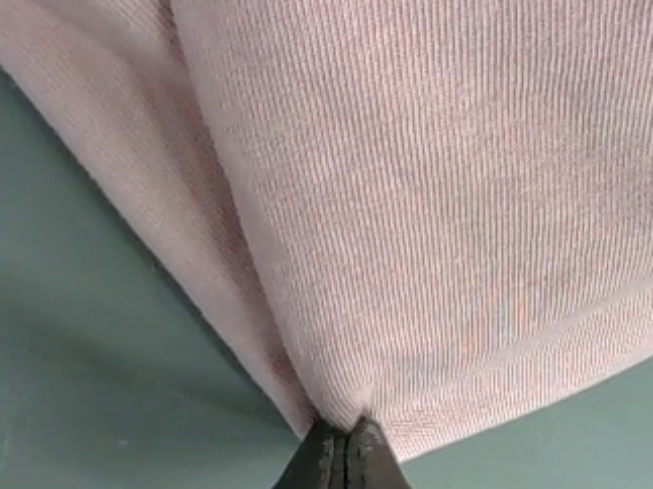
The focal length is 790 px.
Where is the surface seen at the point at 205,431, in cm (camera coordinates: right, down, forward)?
(-2.2, 3.4, 14.2)

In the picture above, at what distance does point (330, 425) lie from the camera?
135 mm

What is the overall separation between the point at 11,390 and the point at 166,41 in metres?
0.063

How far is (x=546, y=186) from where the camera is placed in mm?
108

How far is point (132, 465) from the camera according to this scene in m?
0.139

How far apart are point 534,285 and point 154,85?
6.1cm

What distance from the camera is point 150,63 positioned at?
0.105m

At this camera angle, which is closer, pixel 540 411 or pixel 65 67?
pixel 65 67

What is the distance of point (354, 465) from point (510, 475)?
0.073 m

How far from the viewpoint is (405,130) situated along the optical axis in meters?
0.100

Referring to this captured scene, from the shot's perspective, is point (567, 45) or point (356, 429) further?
point (356, 429)

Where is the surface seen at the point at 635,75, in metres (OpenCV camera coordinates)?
(0.037, -0.020, 0.097)

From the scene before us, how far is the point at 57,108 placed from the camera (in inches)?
4.28

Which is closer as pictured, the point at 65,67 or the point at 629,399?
the point at 65,67

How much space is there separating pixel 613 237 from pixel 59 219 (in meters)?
0.081

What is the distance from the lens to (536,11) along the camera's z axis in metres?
0.093

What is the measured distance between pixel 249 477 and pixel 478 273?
0.064 metres

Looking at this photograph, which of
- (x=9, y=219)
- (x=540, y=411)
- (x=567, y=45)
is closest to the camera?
(x=567, y=45)

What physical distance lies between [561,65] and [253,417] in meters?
0.082

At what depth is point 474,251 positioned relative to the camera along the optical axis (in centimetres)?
11.3

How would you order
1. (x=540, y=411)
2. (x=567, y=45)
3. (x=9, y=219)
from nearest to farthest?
(x=567, y=45) < (x=9, y=219) < (x=540, y=411)

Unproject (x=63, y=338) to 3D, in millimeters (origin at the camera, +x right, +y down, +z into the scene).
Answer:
(-42, 15, 126)

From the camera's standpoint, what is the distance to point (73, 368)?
0.128 m
